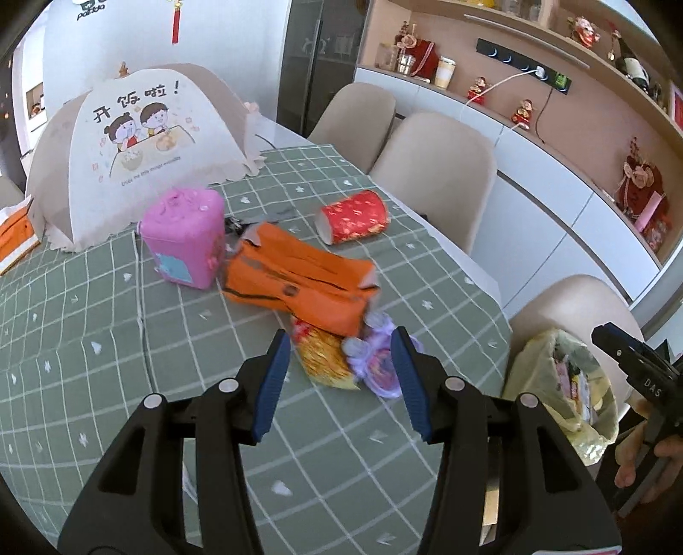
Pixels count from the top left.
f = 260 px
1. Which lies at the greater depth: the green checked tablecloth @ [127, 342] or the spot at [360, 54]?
The spot at [360, 54].
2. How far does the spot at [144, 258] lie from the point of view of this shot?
287 millimeters.
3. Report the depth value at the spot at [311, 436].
200 millimeters.
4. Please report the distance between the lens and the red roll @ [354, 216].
335 millimeters.
